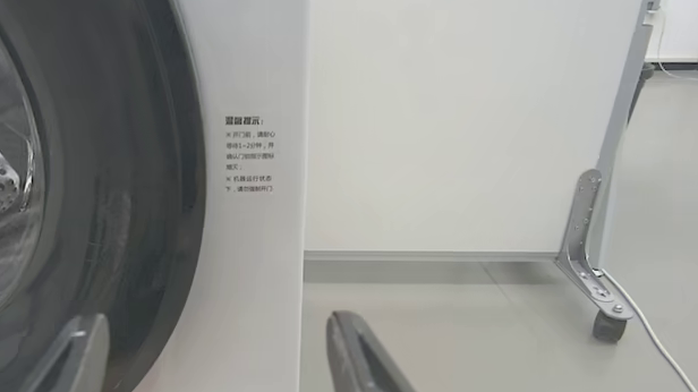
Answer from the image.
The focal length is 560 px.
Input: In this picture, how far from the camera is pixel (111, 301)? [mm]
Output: 303 millimeters
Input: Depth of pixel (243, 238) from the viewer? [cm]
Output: 34.1 centimeters
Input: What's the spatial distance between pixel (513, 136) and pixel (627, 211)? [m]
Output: 0.539 meters
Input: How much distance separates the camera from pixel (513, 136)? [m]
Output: 0.992 meters
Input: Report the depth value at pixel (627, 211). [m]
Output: 1.383 meters
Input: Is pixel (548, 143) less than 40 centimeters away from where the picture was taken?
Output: nope
